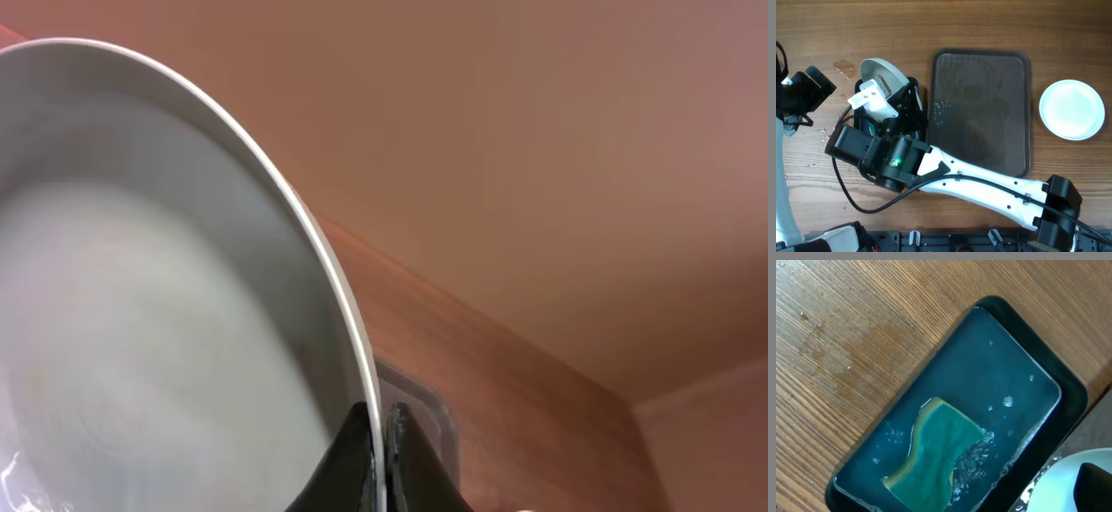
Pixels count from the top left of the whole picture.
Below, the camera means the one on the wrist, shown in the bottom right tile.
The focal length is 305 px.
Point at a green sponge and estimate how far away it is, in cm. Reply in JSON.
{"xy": [938, 451], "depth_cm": 35.2}
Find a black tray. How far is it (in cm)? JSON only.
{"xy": [1074, 395], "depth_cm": 39.1}
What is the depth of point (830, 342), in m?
0.307
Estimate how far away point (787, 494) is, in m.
0.315
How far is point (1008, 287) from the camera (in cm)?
35.2
